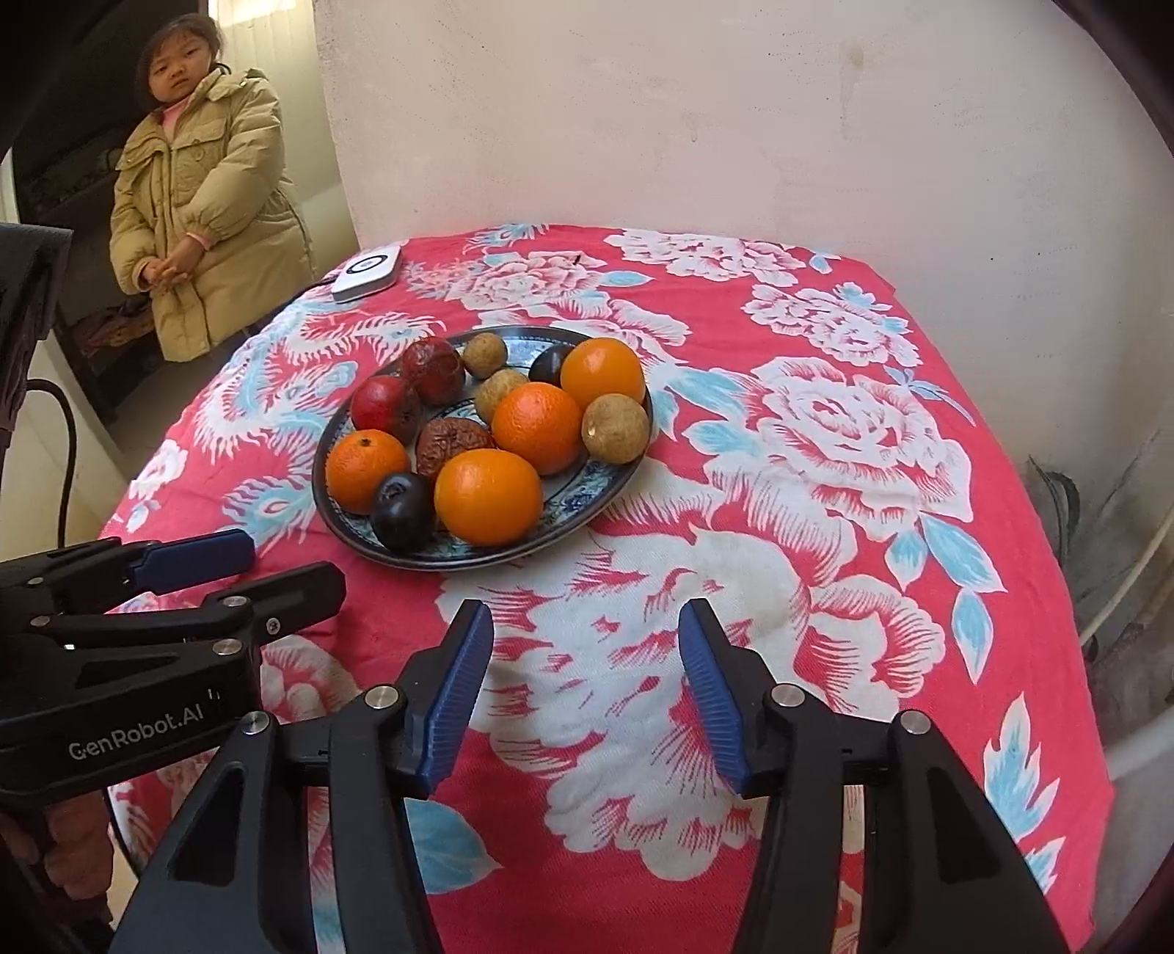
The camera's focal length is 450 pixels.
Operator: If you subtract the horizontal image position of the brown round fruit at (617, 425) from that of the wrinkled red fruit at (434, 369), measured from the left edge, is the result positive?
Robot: no
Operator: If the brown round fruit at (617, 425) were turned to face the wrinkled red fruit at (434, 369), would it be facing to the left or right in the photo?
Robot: left
